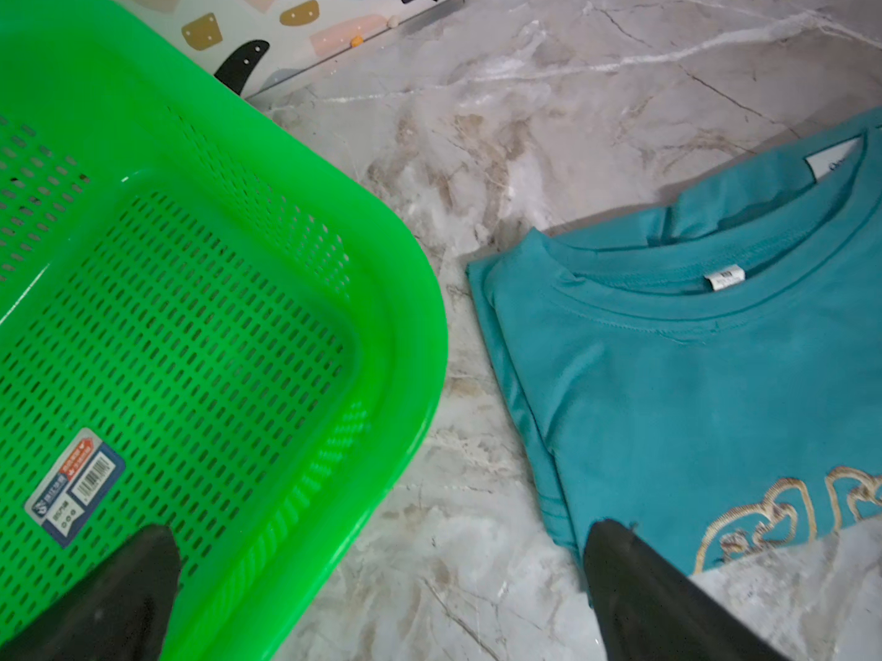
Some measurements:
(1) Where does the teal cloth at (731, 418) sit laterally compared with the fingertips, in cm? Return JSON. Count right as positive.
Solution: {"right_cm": 18.1}
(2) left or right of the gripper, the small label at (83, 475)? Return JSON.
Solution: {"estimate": "left"}
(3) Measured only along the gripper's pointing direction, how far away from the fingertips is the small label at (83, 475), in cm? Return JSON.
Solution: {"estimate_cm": 10.7}
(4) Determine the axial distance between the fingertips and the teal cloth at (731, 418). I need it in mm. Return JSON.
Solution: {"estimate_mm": 106}
